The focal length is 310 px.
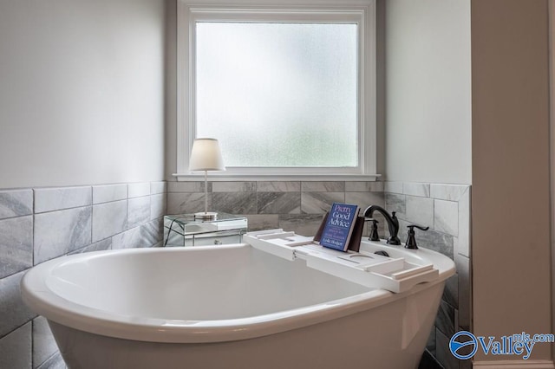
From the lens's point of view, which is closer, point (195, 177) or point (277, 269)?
point (277, 269)

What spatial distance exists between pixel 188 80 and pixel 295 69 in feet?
2.70

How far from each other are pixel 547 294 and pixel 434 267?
23.5 inches

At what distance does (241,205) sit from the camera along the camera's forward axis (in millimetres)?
2303

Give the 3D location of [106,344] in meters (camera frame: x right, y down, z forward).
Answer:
(-0.36, 0.34, 0.65)

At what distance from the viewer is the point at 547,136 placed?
4.25 feet

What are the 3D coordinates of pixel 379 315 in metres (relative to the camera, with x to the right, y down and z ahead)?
(0.29, 0.37, 0.87)

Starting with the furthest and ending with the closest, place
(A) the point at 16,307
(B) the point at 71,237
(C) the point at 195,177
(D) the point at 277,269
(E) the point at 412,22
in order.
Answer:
(C) the point at 195,177 > (E) the point at 412,22 > (D) the point at 277,269 > (B) the point at 71,237 > (A) the point at 16,307

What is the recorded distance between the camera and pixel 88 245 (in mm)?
1312

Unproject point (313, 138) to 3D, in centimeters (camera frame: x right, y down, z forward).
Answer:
(28, -36, 240)

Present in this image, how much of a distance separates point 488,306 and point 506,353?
0.21 m

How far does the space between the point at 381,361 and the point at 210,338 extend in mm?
557

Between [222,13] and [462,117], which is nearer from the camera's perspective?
[462,117]

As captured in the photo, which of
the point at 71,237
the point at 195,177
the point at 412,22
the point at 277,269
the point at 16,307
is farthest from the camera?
the point at 195,177

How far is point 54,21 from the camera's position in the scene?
1129mm

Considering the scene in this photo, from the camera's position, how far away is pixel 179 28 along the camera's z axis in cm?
231

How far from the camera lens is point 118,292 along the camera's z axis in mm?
1221

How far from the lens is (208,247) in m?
1.49

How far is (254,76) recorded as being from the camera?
2387mm

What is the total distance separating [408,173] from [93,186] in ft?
5.75

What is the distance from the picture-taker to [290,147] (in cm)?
239

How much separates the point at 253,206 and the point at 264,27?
1395mm

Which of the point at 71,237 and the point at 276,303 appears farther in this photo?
the point at 276,303
